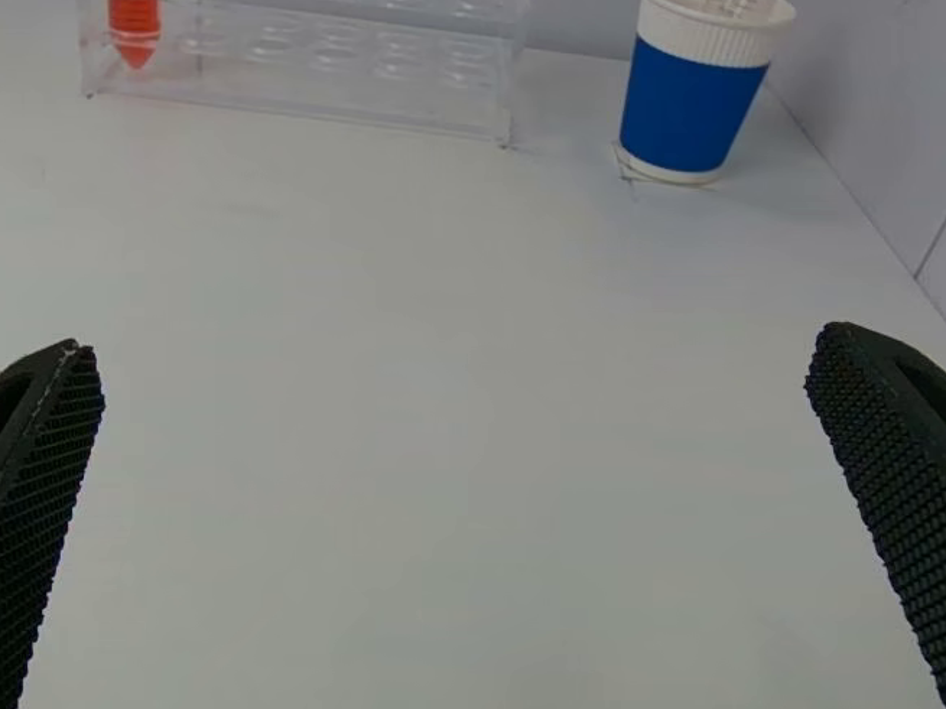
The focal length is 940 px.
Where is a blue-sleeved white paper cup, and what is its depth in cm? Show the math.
Location: (705, 51)
Edge pixels: (665, 181), (715, 13)
Apparent span = sqrt((715 - 665)**2 + (181 - 13)**2) = 175 px
Real span ~ 8.7 cm
Distance from the camera = focal length * real span / apparent span = 940 * 8.7 / 175 = 46.7 cm
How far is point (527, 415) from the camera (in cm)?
33.8
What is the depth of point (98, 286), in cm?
37.2
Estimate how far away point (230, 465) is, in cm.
30.2
